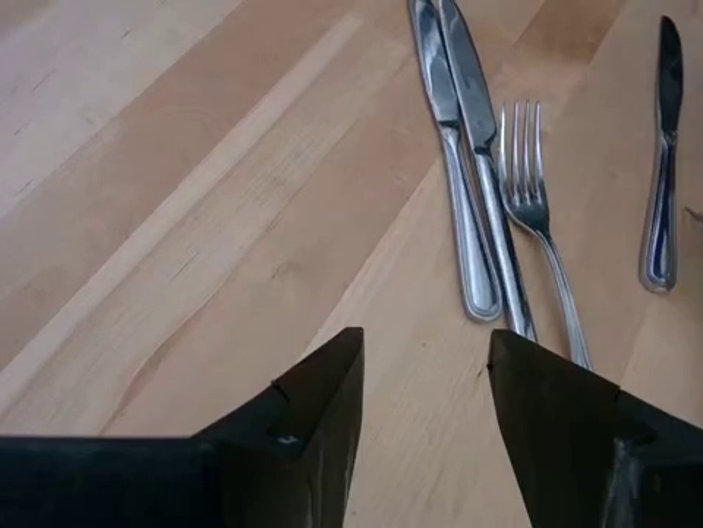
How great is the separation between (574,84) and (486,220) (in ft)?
0.409

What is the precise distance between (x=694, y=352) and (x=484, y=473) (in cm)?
13.8

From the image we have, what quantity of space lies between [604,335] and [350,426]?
0.642ft

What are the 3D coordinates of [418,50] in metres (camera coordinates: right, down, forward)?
(0.040, -0.126, 0.280)

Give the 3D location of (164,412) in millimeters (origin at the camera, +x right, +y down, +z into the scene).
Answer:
(-75, 60, 193)

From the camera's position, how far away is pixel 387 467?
0.655ft

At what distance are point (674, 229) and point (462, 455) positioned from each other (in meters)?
0.185

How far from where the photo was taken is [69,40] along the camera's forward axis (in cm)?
24.3

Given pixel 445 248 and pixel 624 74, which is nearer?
pixel 445 248

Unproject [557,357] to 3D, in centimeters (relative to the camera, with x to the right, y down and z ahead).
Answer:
(3.8, 1.7, 8.5)

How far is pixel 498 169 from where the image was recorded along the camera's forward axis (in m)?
0.260

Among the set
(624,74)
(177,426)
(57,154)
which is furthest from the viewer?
(624,74)

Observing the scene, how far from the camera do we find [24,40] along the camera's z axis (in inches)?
9.39

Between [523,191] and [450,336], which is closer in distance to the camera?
[450,336]

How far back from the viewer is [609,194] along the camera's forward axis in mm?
269

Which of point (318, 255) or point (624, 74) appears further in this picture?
point (624, 74)

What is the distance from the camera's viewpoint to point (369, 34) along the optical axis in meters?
0.279

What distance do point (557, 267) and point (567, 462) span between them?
0.196 metres

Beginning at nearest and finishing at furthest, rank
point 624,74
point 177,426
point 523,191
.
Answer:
point 177,426 < point 523,191 < point 624,74

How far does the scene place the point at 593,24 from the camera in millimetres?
316

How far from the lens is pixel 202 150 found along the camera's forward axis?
235 mm

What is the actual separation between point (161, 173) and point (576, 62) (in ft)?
0.859

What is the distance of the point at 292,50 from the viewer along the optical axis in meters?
0.265
